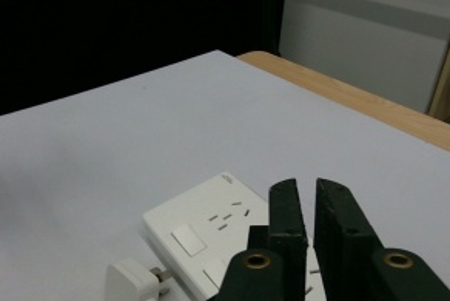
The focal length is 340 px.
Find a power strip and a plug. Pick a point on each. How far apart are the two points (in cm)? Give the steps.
Power strip: pixel (199, 226), depth ≈ 25.6 cm
Plug: pixel (134, 284), depth ≈ 20.5 cm
Offset in the image plane ≈ 4.1 cm
Depth offset = 25.6 - 20.5 = 5.1 cm
Total distance = sqrt(offset in the image plane^2 + depth offset^2) = sqrt(4.1^2 + 5.1^2) = 6.5 cm
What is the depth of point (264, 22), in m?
1.334
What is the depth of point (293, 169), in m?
0.349
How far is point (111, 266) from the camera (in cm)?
21.6
